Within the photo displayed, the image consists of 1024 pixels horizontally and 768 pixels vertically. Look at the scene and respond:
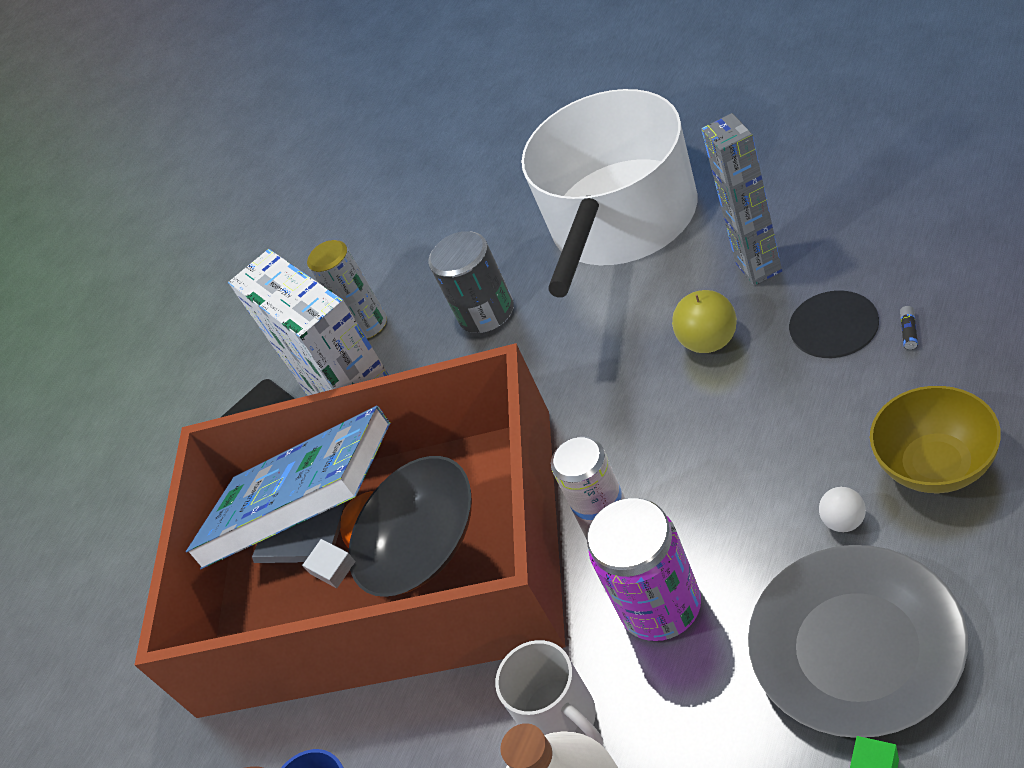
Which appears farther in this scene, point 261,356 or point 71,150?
point 71,150

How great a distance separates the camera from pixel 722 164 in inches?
49.19

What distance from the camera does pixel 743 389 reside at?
50.60 inches

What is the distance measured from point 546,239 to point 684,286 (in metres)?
0.220

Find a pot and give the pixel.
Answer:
(604,161)

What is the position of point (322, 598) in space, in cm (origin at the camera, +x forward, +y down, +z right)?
(128.2, 23.1, -20.4)

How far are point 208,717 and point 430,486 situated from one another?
1.092 feet

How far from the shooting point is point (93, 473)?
153.5cm

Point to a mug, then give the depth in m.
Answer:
(541, 686), 1.128 m

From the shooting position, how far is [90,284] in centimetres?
181.5

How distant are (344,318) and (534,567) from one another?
358mm

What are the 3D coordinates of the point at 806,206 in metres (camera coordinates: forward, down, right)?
(1.432, -0.213, 0.354)

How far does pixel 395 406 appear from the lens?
51.99 inches

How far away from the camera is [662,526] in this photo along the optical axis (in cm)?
104.7

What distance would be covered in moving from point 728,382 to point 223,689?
618mm

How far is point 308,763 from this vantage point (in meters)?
1.071

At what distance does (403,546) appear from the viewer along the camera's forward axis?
47.74 inches

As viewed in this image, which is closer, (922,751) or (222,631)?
(922,751)

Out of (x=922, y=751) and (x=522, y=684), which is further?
(x=522, y=684)
